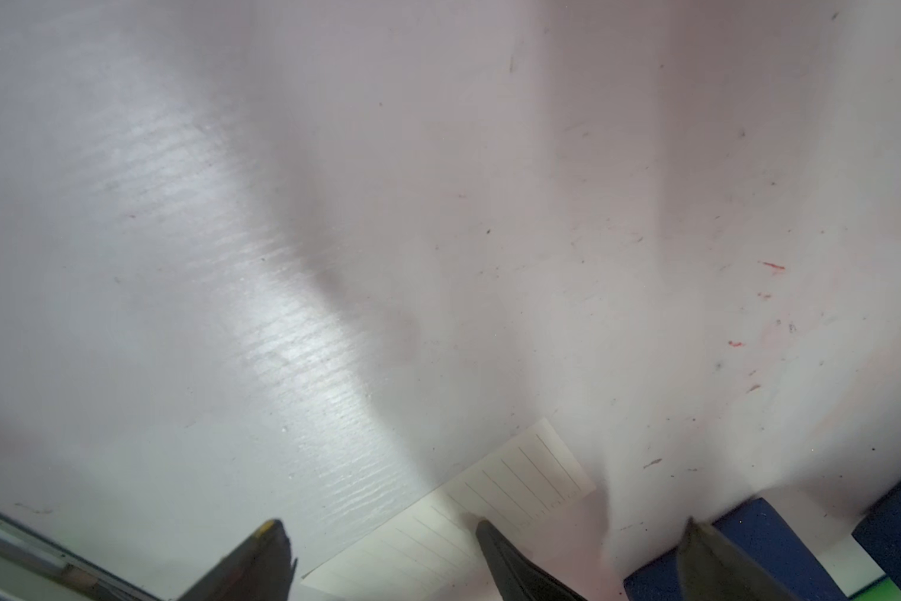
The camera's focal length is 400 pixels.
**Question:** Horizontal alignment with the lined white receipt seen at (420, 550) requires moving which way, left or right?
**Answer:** left

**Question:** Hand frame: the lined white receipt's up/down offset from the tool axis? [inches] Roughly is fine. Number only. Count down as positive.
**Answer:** 4

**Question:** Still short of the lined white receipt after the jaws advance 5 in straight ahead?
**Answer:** no

